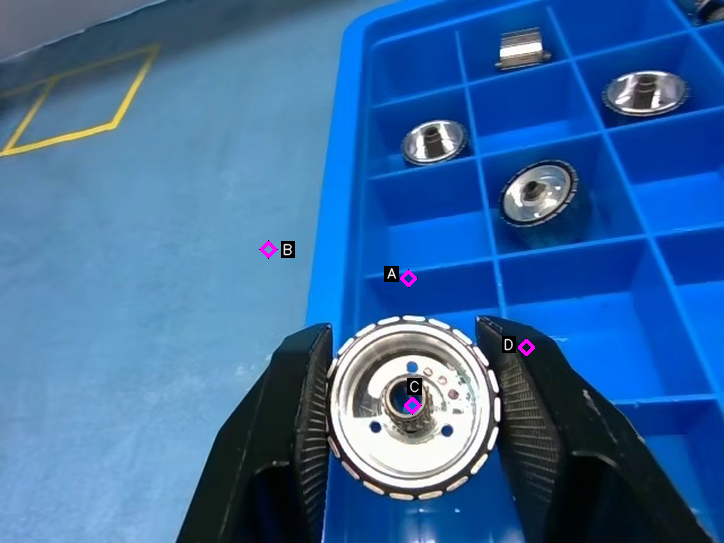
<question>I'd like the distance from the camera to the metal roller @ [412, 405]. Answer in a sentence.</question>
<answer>I'd estimate 9.5 cm.</answer>
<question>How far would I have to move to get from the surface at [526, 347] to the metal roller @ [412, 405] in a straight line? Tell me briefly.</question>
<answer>Estimated: 2.7 cm.</answer>
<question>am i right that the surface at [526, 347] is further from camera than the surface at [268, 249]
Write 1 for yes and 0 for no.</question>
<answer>0</answer>
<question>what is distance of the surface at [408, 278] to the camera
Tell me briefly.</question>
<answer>Maybe 16.8 cm.</answer>
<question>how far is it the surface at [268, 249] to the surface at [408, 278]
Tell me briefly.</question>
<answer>Roughly 10.8 cm in a straight line.</answer>
